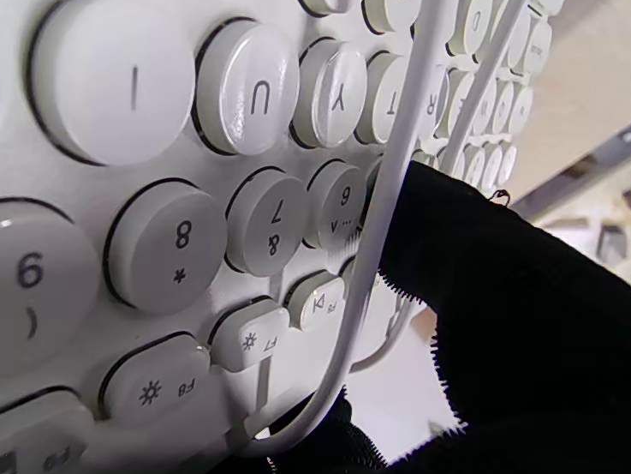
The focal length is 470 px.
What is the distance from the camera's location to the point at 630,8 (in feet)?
0.92

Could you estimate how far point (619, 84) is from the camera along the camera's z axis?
0.42m

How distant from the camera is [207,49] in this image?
6.1 centimetres

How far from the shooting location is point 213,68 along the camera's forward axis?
2.40 inches

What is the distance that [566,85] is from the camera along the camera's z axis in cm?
34.6
